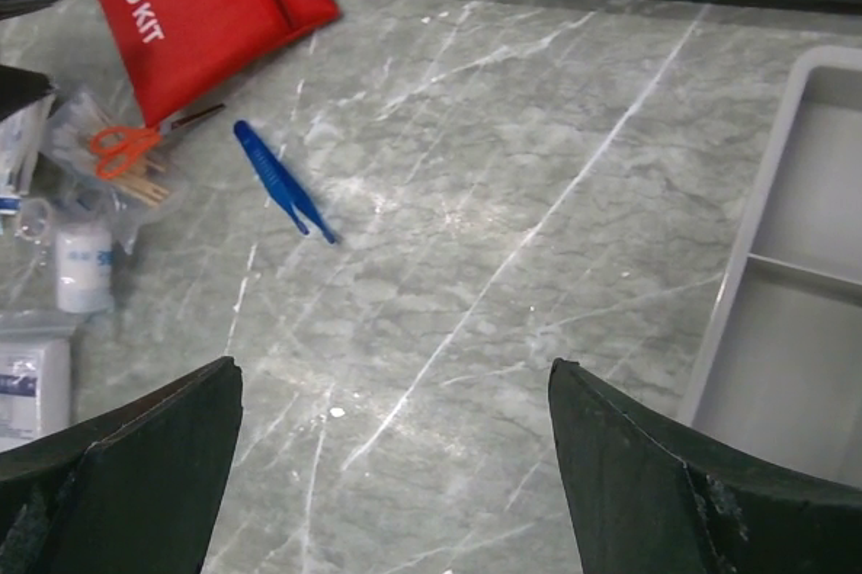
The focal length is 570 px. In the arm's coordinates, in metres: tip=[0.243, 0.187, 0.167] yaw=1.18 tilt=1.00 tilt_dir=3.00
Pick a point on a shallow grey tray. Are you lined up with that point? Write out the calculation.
Shallow grey tray: pixel (779, 375)
Where the gripper would land if lowered straight down: (517, 360)
Error right in the picture ≈ 0.117 m
Error up in the picture ≈ -0.006 m
Picture right, in the arm's axes = (cos(yaw), sin(yaw)) = (cos(1.18), sin(1.18)) = (0.381, 0.925)
Picture up, in the arm's axes = (-sin(yaw), cos(yaw)) = (-0.925, 0.381)
Move = error right × picture right + error up × picture up = 0.117 × (0.381, 0.925) + (-0.006) × (-0.925, 0.381) = (0.050, 0.106) m
Target = tip + move = (0.243, 0.187) + (0.050, 0.106) = (0.293, 0.293) m
Length of the move = √(0.050² + 0.106²) = 0.117 m
Lined up (within 0.02 m)? 0.117 ≥ 0.02, so no
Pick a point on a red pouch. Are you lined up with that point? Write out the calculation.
Red pouch: pixel (189, 16)
Where the gripper would land if lowered straight down: (517, 360)
Error right in the picture ≈ -0.184 m
Error up in the picture ≈ 0.201 m
Picture right, in the arm's axes = (cos(yaw), sin(yaw)) = (cos(1.18), sin(1.18)) = (0.381, 0.925)
Picture up, in the arm's axes = (-sin(yaw), cos(yaw)) = (-0.925, 0.381)
Move = error right × picture right + error up × picture up = -0.184 × (0.381, 0.925) + 0.201 × (-0.925, 0.381) = (-0.256, -0.094) m
Target = tip + move = (0.243, 0.187) + (-0.256, -0.094) = (-0.013, 0.093) m
Length of the move = √((-0.256)² + (-0.094)²) = 0.273 m
Lined up (within 0.02 m)? 0.273 ≥ 0.02, so no
